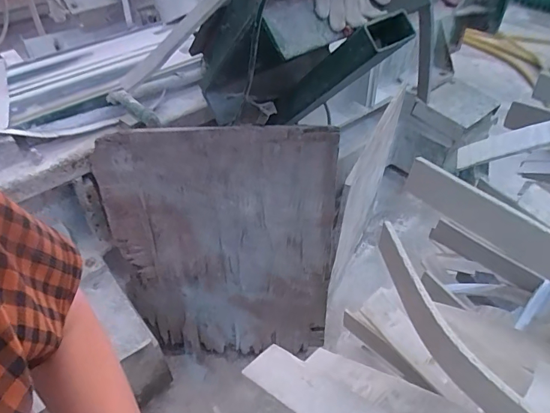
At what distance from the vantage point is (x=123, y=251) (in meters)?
1.078

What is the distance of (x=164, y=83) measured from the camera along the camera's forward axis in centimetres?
104.6

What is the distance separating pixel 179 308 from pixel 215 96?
65.8cm

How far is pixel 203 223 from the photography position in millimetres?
1008

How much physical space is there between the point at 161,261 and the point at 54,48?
69.3 centimetres

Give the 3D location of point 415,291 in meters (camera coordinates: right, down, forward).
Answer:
(0.089, 0.054, 0.262)

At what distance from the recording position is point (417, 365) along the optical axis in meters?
0.353

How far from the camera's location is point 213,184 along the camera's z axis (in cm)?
95.1

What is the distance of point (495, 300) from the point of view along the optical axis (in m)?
0.561

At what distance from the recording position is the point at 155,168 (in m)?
0.915

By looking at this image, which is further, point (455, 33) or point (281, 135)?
point (455, 33)

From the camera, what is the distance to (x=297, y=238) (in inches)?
40.99

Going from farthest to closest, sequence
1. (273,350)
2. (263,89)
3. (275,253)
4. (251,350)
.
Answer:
(251,350), (275,253), (263,89), (273,350)

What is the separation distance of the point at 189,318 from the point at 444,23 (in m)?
1.751

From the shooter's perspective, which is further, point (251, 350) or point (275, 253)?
point (251, 350)

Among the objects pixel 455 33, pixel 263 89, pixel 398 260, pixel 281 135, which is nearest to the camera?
pixel 398 260

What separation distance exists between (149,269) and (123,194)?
24.7 cm

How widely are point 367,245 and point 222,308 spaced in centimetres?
69.5

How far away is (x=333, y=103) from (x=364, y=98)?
16.3 centimetres

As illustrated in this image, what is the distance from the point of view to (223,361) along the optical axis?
4.231 ft

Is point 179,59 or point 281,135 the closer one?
point 281,135

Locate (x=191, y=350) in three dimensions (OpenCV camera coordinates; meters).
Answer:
(-0.263, 0.450, 1.286)

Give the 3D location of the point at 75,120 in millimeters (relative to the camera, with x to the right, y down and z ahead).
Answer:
(-453, -195, 929)
